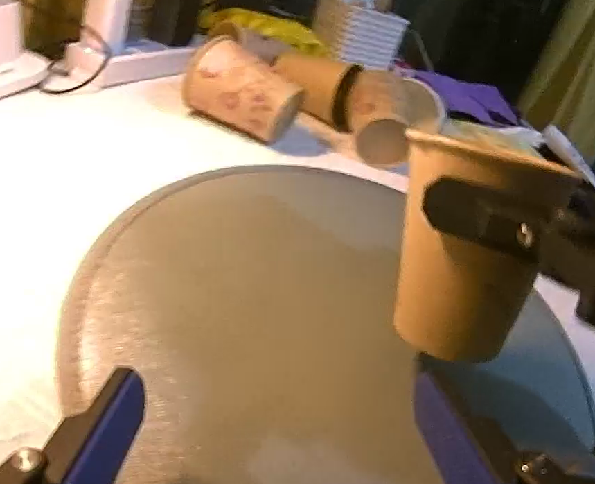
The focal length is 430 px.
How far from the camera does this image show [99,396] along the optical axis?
9.4 centimetres

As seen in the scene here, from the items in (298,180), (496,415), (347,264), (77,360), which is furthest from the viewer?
(298,180)

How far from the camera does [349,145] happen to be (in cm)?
39.8

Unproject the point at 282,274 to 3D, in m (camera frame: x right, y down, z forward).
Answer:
(-0.008, 0.017, 0.223)

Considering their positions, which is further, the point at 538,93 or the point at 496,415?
the point at 538,93

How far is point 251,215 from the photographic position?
25.6 centimetres

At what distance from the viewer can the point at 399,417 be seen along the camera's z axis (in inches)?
6.78

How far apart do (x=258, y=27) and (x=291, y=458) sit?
45.6cm

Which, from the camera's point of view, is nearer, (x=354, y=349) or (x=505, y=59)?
(x=354, y=349)

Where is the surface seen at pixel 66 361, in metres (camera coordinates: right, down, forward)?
(-0.089, 0.045, 0.142)

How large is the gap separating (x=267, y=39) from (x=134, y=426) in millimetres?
410

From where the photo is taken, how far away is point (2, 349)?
13.5 cm

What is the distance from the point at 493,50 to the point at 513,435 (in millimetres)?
1128

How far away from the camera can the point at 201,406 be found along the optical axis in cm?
14.9

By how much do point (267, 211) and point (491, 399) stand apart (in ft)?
0.562

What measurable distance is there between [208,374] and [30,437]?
0.075m

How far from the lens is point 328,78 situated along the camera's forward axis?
38.4cm

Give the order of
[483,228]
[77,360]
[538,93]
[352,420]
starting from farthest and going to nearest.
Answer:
[538,93] → [352,420] → [77,360] → [483,228]

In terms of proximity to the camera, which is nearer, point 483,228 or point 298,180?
point 483,228

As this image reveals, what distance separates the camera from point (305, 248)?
24.6 cm

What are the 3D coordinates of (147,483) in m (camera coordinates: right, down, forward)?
(-0.050, 0.080, 0.119)

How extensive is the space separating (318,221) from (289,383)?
0.126m

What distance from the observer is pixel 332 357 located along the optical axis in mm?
189
